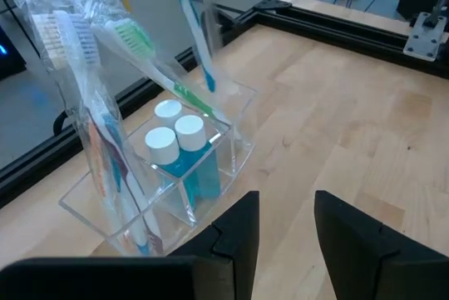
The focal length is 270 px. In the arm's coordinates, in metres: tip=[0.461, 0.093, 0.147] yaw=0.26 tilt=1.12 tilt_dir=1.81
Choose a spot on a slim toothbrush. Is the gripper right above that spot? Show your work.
Slim toothbrush: at (63, 28)
Where the gripper would land: below the image
Offset right in the image ~ -0.116 m
Offset up in the image ~ 0.082 m
Image right, in the arm's axes = (cos(yaw), sin(yaw)) = (cos(0.26), sin(0.26)) = (0.966, 0.257)
Image up, in the arm's axes = (-sin(yaw), cos(yaw)) = (-0.257, 0.966)
Move = offset right * image right + offset up * image up = -0.116 * (0.966, 0.257) + 0.082 * (-0.257, 0.966) = (-0.133, 0.049) m
New position = tip + move = (0.461, 0.093) + (-0.133, 0.049) = (0.328, 0.142) m
Length of the move = sqrt((-0.133)**2 + 0.049**2) = 0.142 m
Lined up (within 0.02 m)? 0.142 >= 0.02, so no
